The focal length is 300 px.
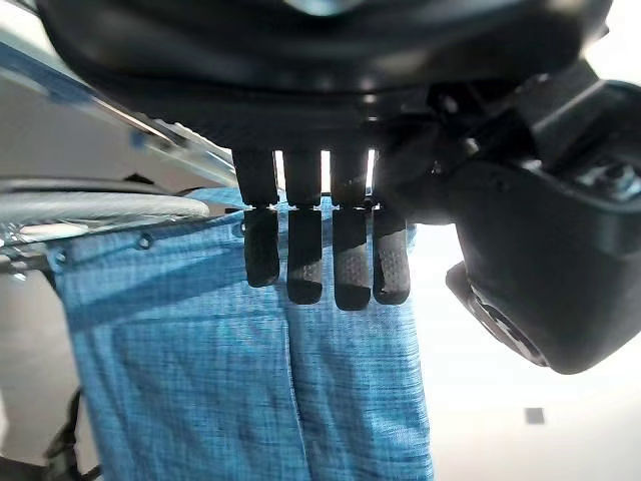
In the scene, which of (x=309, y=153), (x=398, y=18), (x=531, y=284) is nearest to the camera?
(x=398, y=18)

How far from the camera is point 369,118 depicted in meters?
0.06

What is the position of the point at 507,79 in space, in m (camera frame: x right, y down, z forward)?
(0.029, -0.029, 0.052)

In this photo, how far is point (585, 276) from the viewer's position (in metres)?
0.06

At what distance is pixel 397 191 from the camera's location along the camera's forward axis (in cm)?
8.4

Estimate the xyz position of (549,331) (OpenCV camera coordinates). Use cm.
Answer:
(4.7, 1.8, 6.6)

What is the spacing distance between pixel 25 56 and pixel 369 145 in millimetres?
178

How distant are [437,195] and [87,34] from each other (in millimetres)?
73

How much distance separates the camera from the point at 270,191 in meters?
0.13

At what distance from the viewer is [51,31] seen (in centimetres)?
4.6

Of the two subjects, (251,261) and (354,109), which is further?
(251,261)

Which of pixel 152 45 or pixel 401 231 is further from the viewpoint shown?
pixel 401 231

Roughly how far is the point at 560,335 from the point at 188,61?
0.286 feet

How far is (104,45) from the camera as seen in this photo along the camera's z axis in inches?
1.78

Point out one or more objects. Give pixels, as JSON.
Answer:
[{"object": "blue cloth", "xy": [200, 371]}]

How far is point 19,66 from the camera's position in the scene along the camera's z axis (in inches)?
5.56

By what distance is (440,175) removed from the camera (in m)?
0.07
